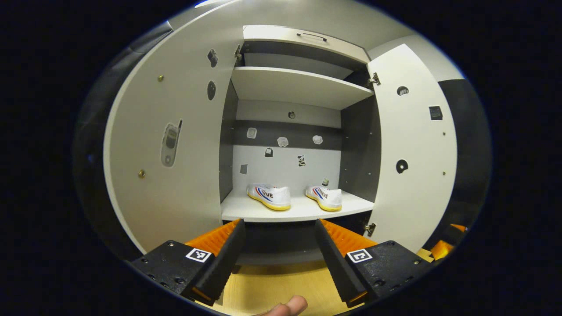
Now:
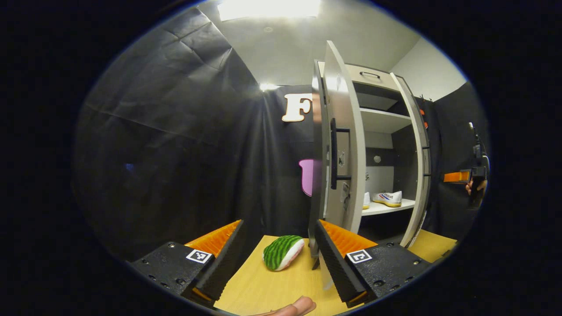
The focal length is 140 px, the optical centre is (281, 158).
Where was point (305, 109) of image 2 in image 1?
hidden
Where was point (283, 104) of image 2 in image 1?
hidden
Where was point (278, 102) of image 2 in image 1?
hidden
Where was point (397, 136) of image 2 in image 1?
[347, 113]
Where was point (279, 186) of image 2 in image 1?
hidden
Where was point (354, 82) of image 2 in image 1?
[286, 41]
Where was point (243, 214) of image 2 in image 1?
hidden
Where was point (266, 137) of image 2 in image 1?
hidden
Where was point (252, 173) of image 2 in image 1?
hidden
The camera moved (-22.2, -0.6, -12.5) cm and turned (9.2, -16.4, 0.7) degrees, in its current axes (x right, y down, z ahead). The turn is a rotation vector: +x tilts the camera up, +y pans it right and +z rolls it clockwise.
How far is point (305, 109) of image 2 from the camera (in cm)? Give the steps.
Match in image 1: hidden, so can't triangulate
Depth by eye ≈ 100.0 cm
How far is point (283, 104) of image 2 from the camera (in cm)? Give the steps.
Match in image 1: hidden, so can't triangulate
Depth by eye ≈ 103.1 cm
